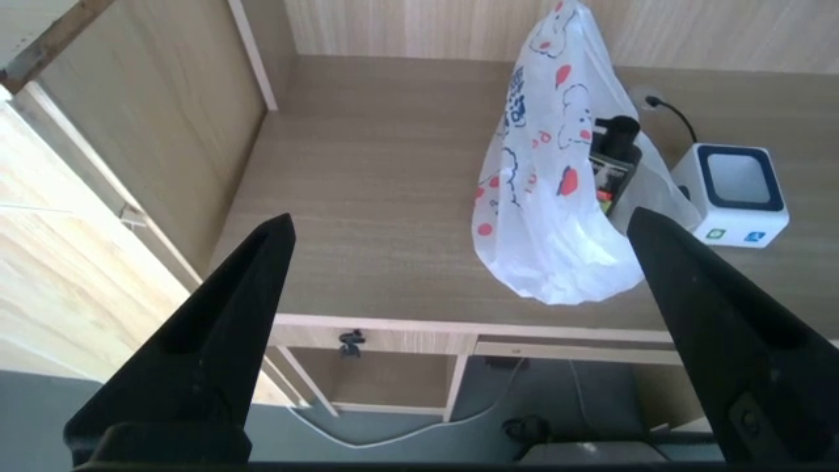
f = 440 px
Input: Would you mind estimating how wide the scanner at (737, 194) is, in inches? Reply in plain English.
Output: From the image, the width of the scanner at (737, 194) is estimated at 4.1 in.
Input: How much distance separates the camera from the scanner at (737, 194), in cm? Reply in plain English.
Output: Seen from the camera, the scanner at (737, 194) lies at a depth of 50.0 cm.
